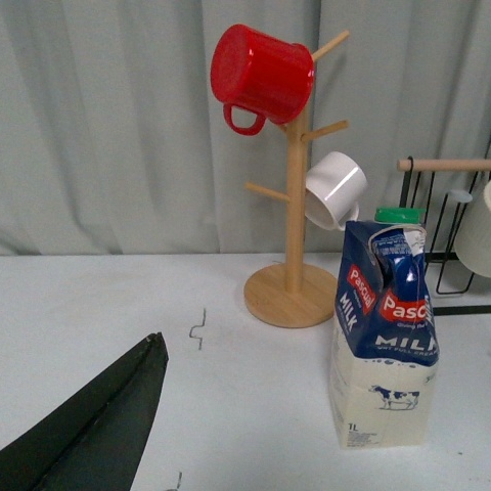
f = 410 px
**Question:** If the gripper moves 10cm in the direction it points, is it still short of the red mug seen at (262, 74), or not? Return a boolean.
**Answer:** True

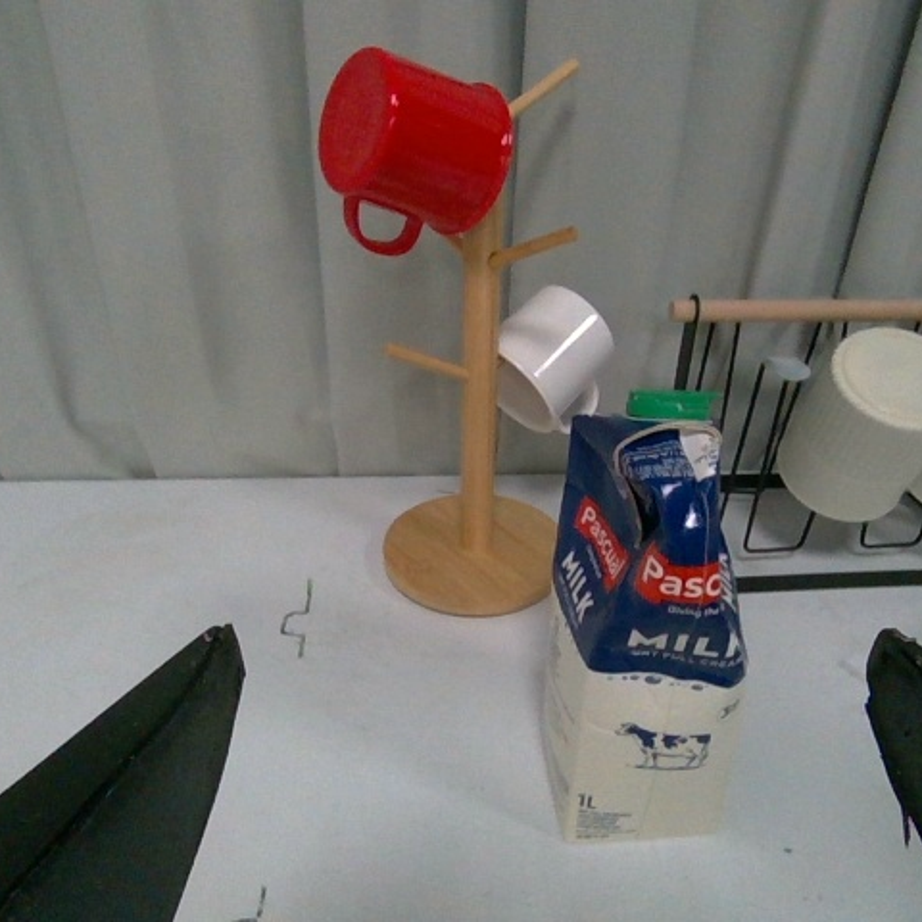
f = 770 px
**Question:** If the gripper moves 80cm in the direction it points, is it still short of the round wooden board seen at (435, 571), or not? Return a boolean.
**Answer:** False

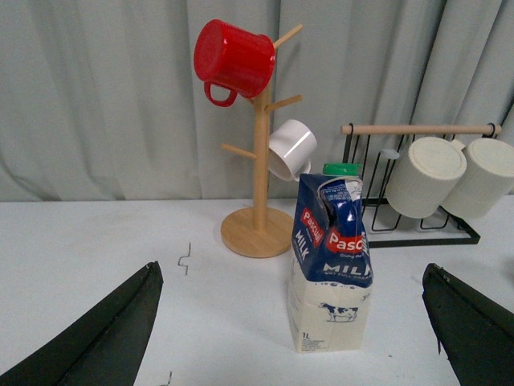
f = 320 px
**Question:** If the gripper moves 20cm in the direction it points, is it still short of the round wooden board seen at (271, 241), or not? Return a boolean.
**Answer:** True

